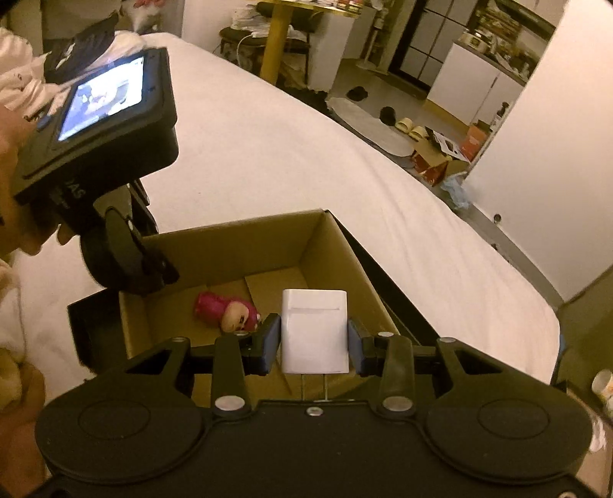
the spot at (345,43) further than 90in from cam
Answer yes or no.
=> No.
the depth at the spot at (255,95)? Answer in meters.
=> 0.596
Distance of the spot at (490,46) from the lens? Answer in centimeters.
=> 147.3
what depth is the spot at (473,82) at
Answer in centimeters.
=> 166.8
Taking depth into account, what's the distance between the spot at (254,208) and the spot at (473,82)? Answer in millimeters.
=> 2199
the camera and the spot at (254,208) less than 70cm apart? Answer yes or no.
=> Yes.
